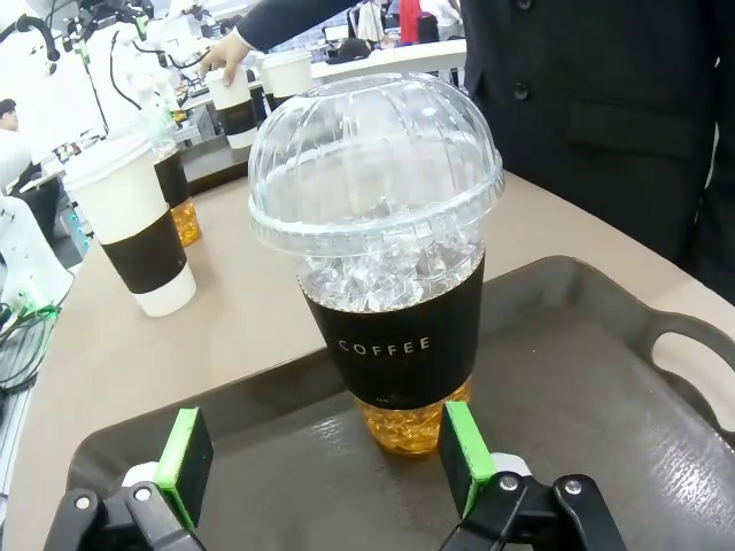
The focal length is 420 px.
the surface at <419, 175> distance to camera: 0.121 metres
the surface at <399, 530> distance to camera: 0.184 metres
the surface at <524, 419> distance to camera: 0.216 metres
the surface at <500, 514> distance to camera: 0.080 metres
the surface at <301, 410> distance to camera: 0.269 metres
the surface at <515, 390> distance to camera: 0.236 metres
